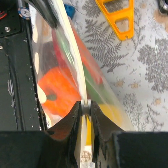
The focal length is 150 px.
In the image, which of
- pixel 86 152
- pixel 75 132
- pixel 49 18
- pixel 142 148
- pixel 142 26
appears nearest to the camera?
pixel 142 148

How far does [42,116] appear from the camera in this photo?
381 millimetres

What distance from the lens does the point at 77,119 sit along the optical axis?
9.9 centimetres

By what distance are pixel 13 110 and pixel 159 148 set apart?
41.4 centimetres

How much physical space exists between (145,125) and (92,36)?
0.821ft

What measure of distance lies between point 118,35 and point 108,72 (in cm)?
9.0

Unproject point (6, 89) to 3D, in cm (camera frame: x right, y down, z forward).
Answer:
(-20.5, 1.3, 40.2)

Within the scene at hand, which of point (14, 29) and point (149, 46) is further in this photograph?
point (14, 29)

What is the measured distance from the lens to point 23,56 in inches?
16.21

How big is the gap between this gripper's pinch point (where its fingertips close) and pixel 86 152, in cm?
23.9

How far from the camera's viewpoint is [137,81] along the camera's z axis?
13.99 inches

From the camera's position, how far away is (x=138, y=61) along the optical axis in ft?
1.188

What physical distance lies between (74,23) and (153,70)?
0.236m

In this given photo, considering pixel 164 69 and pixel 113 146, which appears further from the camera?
pixel 164 69

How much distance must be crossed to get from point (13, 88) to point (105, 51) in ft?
0.846

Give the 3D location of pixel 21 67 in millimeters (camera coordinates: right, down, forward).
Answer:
(-166, -43, 407)

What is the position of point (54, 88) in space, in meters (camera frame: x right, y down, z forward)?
(-0.036, 0.006, 0.190)

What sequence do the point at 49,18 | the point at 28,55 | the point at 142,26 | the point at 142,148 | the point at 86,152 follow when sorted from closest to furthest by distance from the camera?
the point at 142,148 → the point at 49,18 → the point at 86,152 → the point at 142,26 → the point at 28,55

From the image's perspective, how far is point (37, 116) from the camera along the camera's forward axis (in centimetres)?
37.9

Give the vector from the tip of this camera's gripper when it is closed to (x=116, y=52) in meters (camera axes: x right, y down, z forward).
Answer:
(0.078, -0.099, 0.225)

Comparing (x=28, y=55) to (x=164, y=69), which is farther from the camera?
(x=28, y=55)

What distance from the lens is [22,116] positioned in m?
0.385

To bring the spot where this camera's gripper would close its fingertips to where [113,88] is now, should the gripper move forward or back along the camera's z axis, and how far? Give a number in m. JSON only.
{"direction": "forward", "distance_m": 0.212}

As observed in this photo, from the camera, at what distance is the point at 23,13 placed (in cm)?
43.0

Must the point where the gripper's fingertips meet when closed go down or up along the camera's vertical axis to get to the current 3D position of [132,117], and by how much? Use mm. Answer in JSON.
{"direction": "down", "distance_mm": 58}

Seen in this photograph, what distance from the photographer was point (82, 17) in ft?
1.321

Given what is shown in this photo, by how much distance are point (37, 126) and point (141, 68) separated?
0.289 metres
